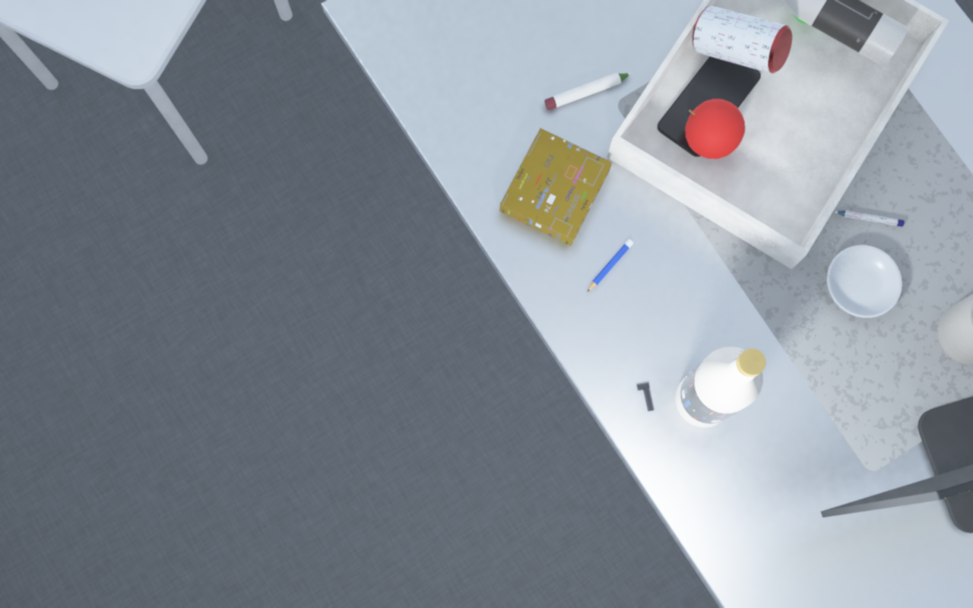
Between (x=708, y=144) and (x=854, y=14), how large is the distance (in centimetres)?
26.7

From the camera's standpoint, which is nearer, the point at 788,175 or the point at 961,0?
the point at 788,175

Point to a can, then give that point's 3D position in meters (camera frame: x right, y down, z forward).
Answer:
(742,39), at (0.344, -0.357, 1.612)

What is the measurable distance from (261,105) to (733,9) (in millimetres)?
1242

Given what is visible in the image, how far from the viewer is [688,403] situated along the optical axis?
1.535 meters

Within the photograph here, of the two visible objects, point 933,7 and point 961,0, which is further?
point 961,0

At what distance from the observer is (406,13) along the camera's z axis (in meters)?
1.737

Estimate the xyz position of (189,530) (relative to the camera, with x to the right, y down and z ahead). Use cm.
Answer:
(-60.4, 46.2, 243.8)

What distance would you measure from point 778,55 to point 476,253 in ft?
3.489

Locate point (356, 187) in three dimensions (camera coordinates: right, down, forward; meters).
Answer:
(-0.281, -0.253, 2.597)

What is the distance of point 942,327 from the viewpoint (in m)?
1.623

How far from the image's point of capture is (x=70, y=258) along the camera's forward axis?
8.403 ft

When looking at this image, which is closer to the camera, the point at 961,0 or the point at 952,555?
the point at 952,555

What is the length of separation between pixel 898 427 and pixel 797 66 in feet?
1.736

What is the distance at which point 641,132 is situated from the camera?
5.561 ft

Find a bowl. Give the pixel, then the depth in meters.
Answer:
(864, 281), 1.648 meters

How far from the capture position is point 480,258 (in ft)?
8.412

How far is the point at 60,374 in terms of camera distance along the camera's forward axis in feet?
8.225

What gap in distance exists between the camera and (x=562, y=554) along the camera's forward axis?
2.430 meters
